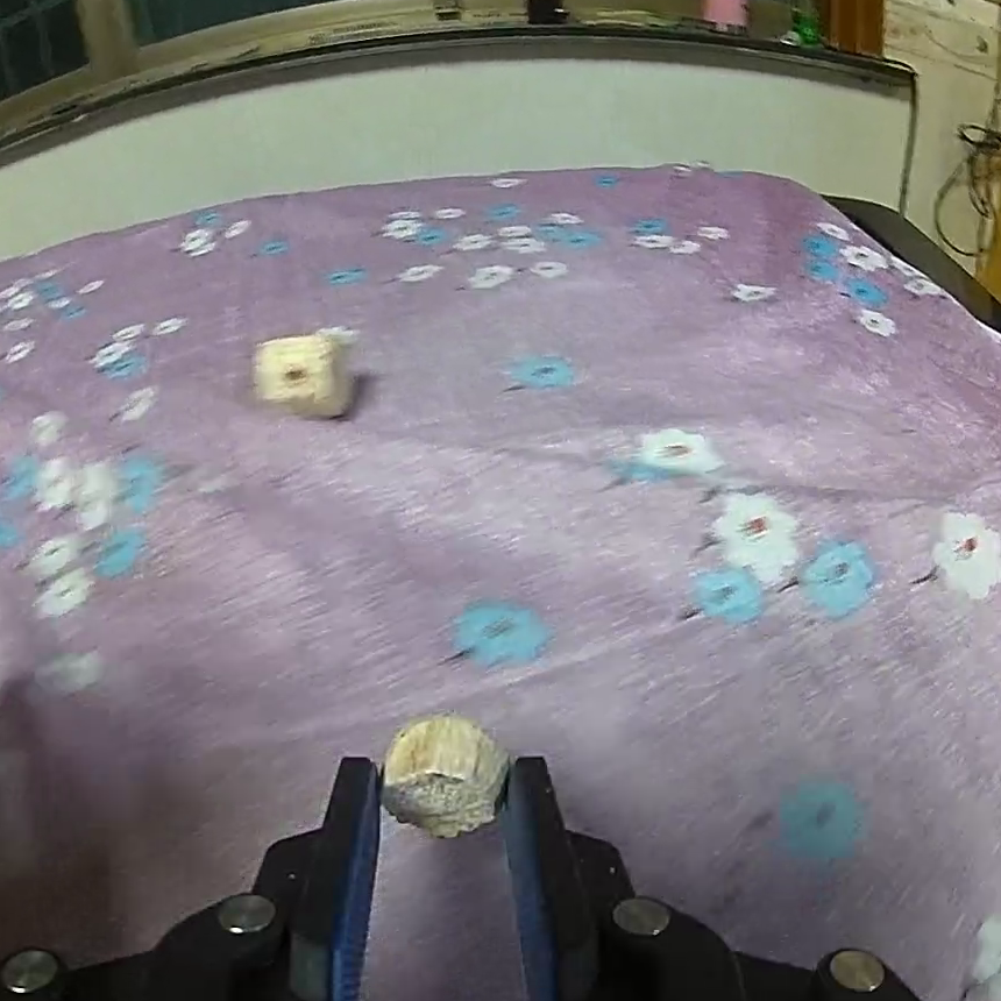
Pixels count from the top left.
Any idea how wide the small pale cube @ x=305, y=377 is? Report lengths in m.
0.04 meters
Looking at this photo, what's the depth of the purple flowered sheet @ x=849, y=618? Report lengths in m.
0.16 meters
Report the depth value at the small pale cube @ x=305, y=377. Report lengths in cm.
24 centimeters
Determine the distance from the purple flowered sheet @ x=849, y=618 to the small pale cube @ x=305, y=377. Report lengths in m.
0.19 meters
